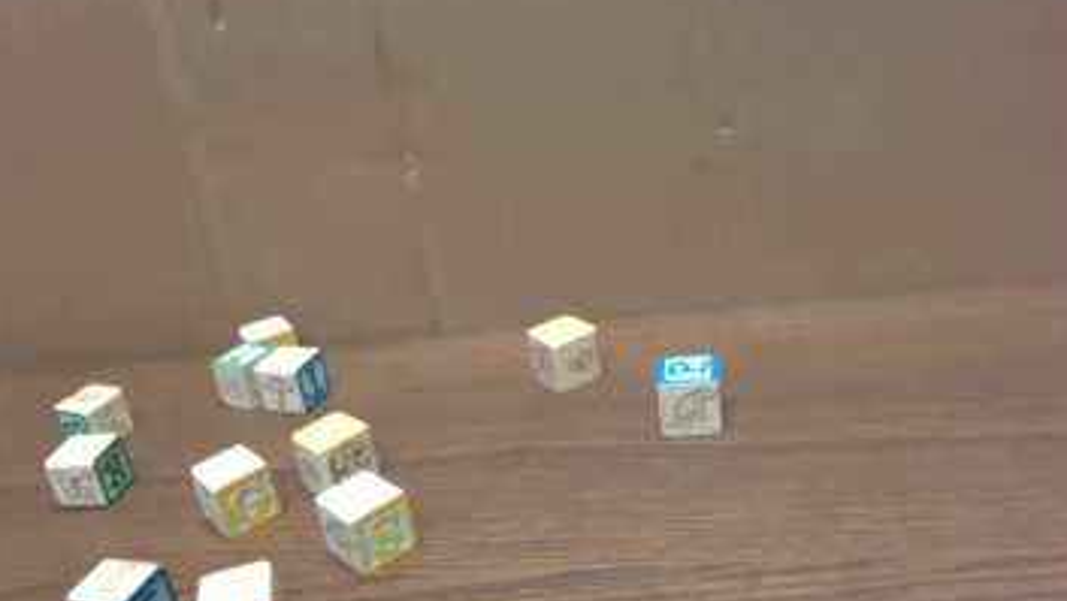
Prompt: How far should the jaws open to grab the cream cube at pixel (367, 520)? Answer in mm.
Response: My estimate is 42 mm.

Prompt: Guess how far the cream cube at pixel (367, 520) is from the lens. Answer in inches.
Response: Roughly 16.6 in.

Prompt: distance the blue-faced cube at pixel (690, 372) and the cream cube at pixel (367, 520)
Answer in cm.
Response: Around 17.5 cm.

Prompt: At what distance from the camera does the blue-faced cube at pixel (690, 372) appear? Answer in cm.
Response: Roughly 48.1 cm.

